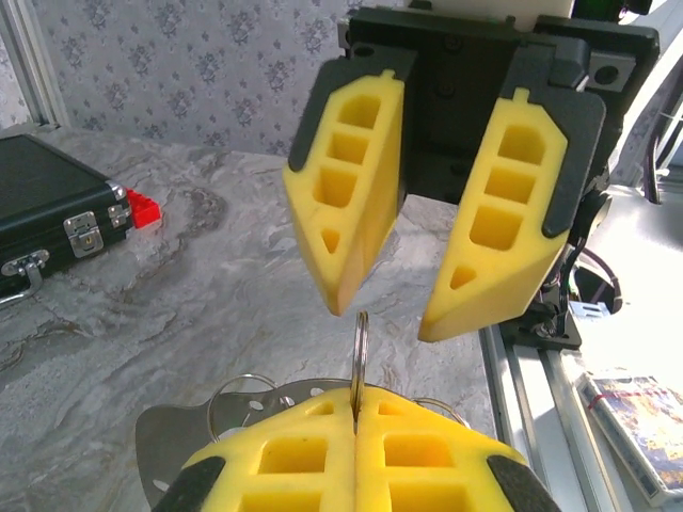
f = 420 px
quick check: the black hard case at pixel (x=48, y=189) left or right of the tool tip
left

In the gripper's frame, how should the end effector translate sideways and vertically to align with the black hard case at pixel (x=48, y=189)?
0.281 m left and 0.037 m down

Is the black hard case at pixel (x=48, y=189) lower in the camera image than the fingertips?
no

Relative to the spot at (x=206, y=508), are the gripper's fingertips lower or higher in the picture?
higher

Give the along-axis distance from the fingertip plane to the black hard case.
0.301 m

